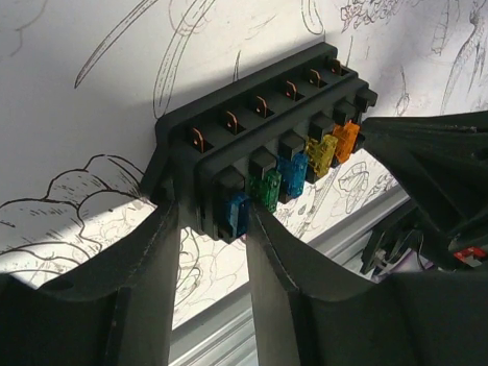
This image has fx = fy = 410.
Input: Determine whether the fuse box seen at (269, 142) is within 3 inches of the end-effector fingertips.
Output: yes
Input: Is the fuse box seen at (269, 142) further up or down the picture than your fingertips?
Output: up
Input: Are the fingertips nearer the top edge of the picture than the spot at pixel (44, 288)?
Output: yes
